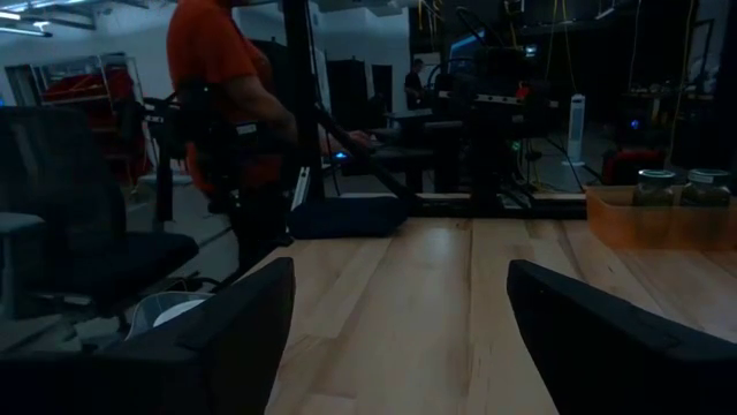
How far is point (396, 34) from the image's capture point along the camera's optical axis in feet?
15.908

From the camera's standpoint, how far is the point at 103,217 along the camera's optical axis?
5.600ft

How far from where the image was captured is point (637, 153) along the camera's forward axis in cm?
345.6

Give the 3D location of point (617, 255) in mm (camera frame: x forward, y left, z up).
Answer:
(544, -360, -68)

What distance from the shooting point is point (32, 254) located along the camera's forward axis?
1.301 m

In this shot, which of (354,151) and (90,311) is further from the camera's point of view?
(90,311)

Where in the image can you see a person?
(230, 93)

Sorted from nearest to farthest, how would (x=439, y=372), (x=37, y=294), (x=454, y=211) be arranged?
1. (x=439, y=372)
2. (x=454, y=211)
3. (x=37, y=294)

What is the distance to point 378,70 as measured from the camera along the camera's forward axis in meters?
4.952

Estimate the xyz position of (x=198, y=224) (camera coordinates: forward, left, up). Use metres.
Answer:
(3.561, 1.652, -0.145)

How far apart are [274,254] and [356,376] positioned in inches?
13.39

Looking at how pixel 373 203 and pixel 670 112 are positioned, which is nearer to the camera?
pixel 373 203

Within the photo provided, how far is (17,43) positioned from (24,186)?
14.531ft

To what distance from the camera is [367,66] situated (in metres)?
4.955

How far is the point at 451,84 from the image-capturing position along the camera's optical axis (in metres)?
0.554

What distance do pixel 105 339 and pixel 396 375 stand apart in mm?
1883

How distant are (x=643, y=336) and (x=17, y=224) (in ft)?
5.045

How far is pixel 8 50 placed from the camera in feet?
14.344
